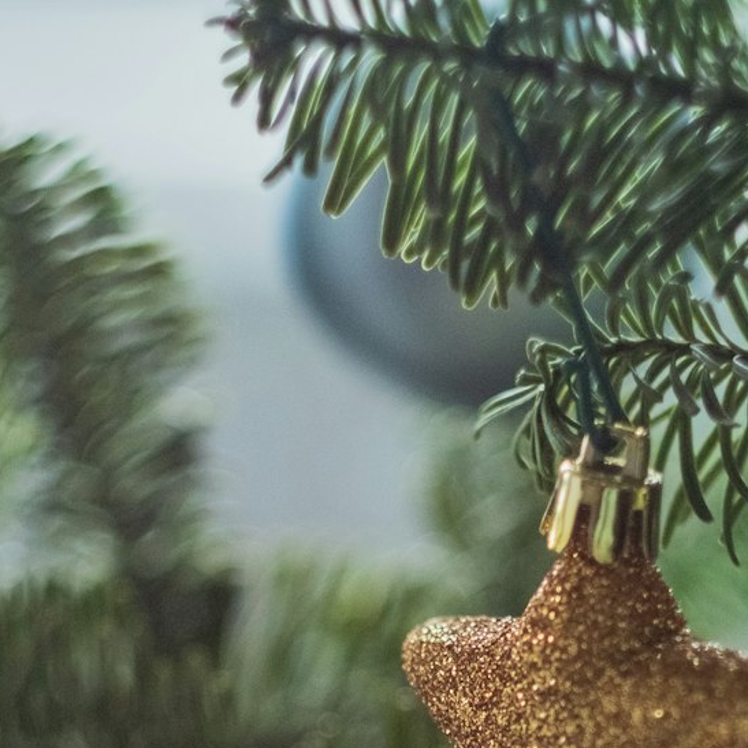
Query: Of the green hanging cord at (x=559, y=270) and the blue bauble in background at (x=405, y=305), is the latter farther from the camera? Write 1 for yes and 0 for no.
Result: 1
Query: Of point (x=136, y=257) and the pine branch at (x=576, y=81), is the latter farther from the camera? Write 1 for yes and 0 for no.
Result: 0
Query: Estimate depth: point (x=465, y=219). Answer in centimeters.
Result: Point (x=465, y=219) sits 30.3 cm from the camera.
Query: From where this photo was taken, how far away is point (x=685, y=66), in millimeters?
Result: From where the picture was taken, point (x=685, y=66) is about 304 mm away.
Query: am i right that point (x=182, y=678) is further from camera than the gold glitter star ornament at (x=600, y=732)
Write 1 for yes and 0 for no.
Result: 1
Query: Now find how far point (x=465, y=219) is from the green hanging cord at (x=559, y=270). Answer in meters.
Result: Going straight from the green hanging cord at (x=559, y=270) to point (x=465, y=219) covers 0.022 m.
